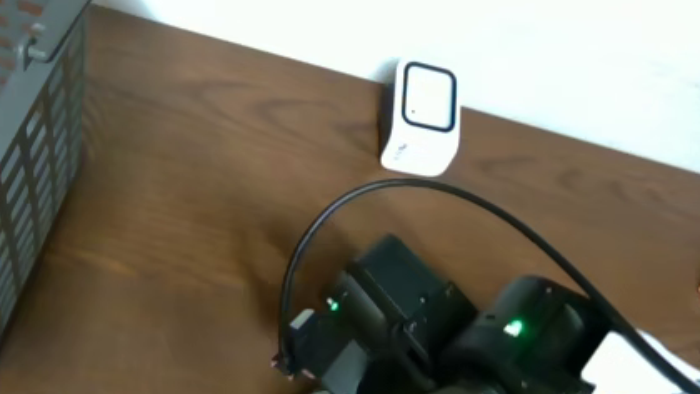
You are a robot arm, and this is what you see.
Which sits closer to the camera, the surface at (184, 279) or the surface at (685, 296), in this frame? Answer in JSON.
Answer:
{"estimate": "surface at (184, 279)"}
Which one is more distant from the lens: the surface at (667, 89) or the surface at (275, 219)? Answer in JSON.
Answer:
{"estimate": "surface at (667, 89)"}
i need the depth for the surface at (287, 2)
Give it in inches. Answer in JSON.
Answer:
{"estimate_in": 26.8}
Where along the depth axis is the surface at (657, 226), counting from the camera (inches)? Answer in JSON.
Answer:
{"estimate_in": 31.7}
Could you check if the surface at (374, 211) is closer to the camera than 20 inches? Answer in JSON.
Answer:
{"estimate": false}
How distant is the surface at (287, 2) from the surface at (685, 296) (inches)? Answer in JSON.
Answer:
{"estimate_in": 25.9}
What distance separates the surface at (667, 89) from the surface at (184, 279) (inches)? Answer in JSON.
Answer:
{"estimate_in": 27.1}
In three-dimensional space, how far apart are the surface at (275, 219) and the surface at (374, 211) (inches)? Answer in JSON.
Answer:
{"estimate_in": 4.8}
